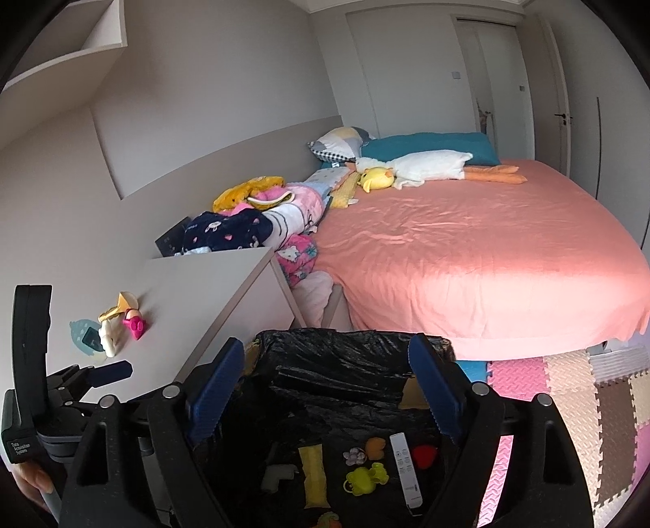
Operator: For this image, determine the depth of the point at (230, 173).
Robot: The depth is 96.3 centimetres.
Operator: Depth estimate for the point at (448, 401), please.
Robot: 7.1 centimetres, roughly.
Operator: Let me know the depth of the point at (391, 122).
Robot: It's roughly 228.9 centimetres from the lens.
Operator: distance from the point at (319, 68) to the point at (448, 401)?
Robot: approx 282.0 centimetres
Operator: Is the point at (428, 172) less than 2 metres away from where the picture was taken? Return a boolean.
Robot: true
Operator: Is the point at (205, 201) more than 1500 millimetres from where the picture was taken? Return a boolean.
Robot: false
